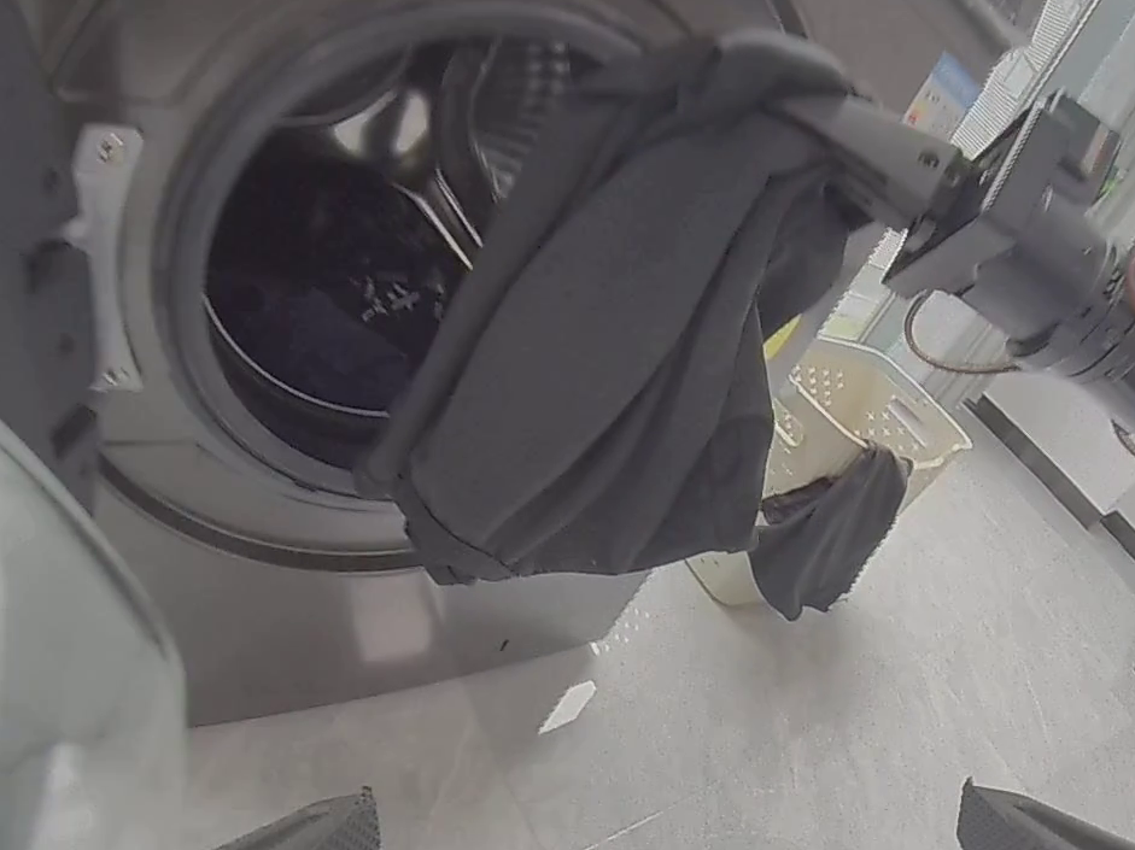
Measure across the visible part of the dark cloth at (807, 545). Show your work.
Actual size ≈ 24.7 cm
Endpoints: (768, 605), (872, 448)
Apparent size = √((872 − 768)² + (605 − 448)²) = 188 px
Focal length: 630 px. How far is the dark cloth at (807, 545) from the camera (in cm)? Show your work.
Distance from the camera = focal length × actual size / apparent size = 630 × 24.7 / 188 = 82.8 cm
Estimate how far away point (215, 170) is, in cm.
21.2
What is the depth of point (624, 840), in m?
0.608
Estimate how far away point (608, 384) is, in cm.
24.3
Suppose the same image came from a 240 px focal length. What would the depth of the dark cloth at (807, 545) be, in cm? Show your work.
Distance from the camera = focal length × actual size / apparent size = 240 × 24.7 / 188 = 31.5 cm
